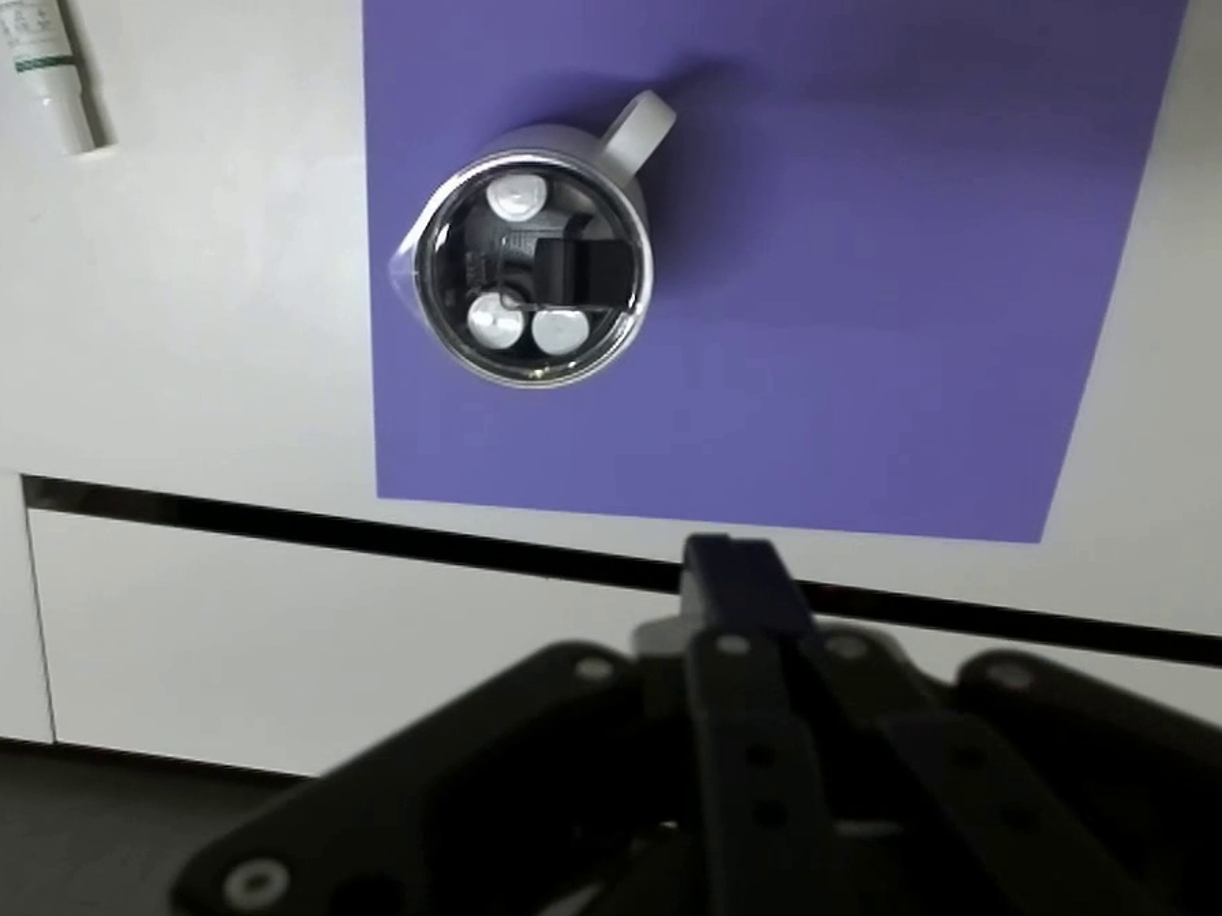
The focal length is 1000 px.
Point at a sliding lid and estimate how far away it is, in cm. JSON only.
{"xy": [509, 262], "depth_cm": 36.2}
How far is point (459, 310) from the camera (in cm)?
36.7
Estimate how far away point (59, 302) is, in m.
0.473
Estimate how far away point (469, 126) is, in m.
0.427
